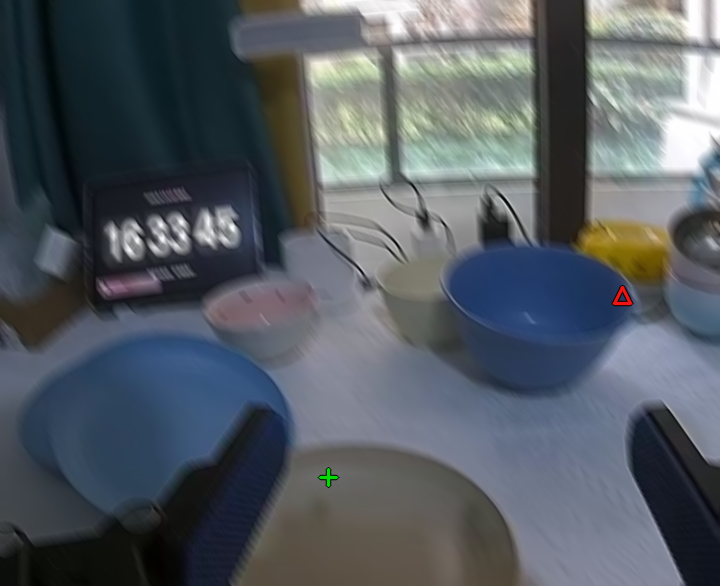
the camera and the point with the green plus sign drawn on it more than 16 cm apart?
yes
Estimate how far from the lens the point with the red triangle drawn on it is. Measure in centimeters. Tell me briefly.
The depth is 41.7 cm.
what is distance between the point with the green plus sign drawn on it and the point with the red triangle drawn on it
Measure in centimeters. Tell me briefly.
Somewhere around 28.9 cm.
